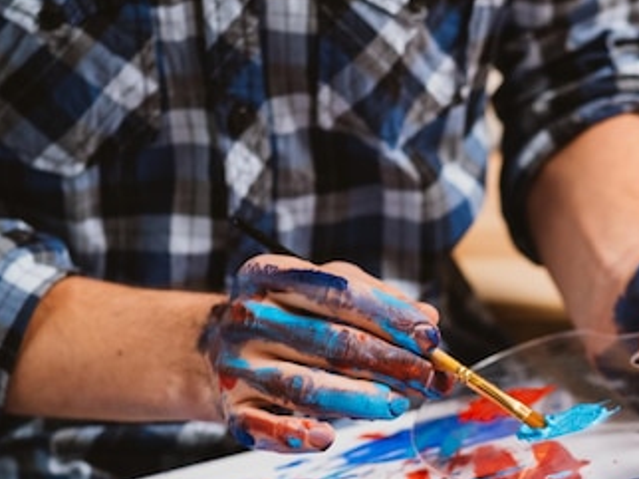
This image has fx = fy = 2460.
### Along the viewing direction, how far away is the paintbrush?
Looks like 4.6 ft.

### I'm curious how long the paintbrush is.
0.7 ft, roughly.

